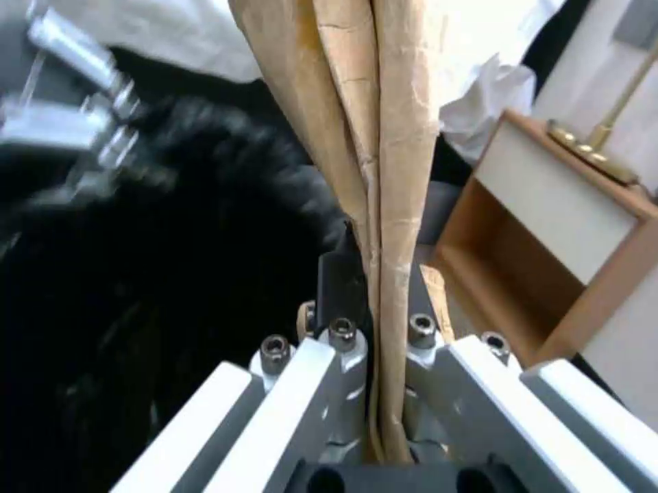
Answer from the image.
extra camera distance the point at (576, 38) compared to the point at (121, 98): 0.841 m
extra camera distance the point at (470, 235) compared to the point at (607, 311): 0.234 m
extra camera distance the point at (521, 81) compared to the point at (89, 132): 0.887 m
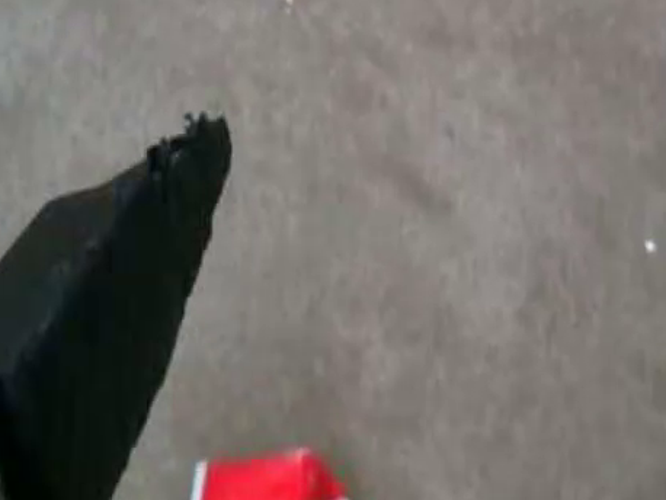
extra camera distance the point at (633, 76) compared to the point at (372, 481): 0.071 m
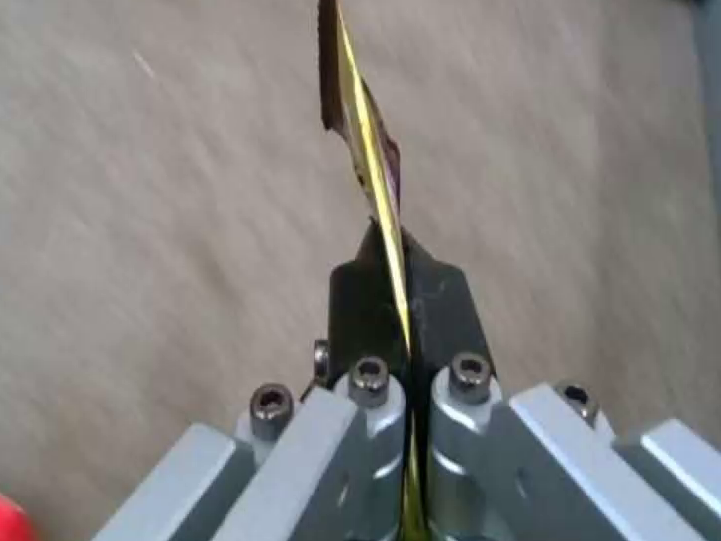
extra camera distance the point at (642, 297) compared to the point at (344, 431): 0.363 m
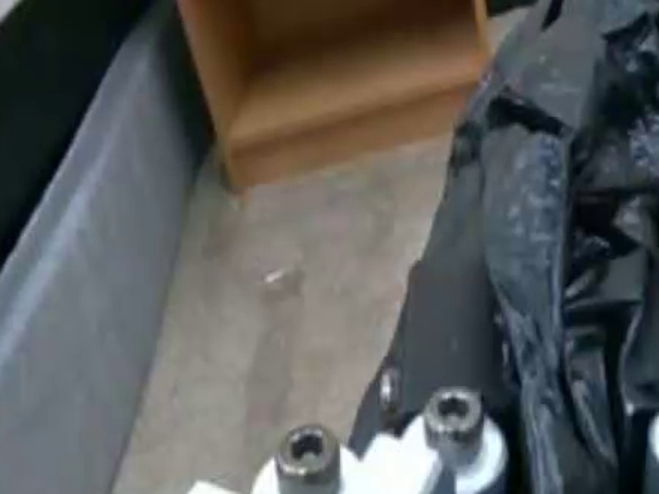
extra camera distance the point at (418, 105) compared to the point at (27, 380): 0.369 m
